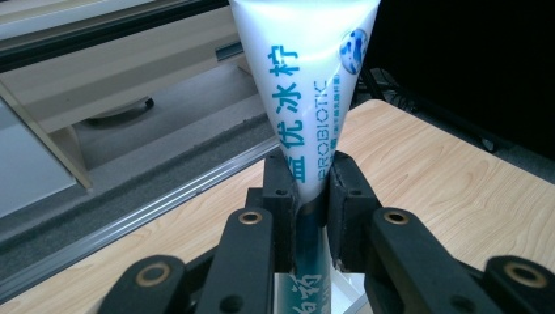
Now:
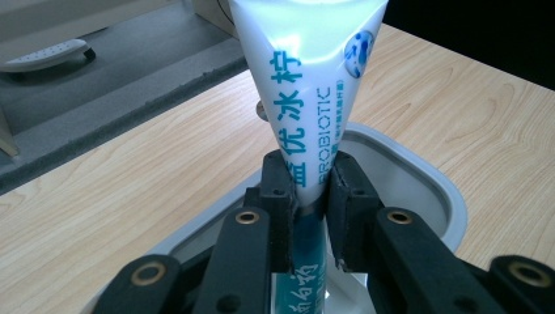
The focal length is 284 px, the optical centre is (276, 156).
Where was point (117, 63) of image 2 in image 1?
[171, 110]
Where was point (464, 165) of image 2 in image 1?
[442, 223]
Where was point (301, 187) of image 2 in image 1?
moved
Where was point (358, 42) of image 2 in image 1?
moved
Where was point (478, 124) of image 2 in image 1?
[456, 193]
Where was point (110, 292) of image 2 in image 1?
on the gripper
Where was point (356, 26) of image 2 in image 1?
moved
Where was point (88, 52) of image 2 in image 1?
[148, 101]
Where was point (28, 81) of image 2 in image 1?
[100, 125]
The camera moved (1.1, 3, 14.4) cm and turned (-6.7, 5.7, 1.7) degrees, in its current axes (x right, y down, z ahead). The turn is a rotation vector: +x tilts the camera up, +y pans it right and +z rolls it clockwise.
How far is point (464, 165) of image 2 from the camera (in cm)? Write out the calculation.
In image 1: (442, 223)
Lens distortion: small
Corrected for the turn = (442, 223) rotated by (6.7, -5.7, -1.7) degrees = (405, 182)
Parallax in x = 405 - 464 = -59 px
Pixels from centre = 405 - 276 = 129 px
Depth = (focal length × move right - pixels from centre × move ahead) / parallax = (284 × 1.1 - 129 × 14.4) / (-59) = (312.4 - 1857.6) / (-59) = -1545.2 / (-59) = 26.2 cm
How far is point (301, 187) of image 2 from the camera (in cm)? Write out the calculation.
In image 1: it moved, so can't triangulate
Depth by eye ≈ 9.2 cm
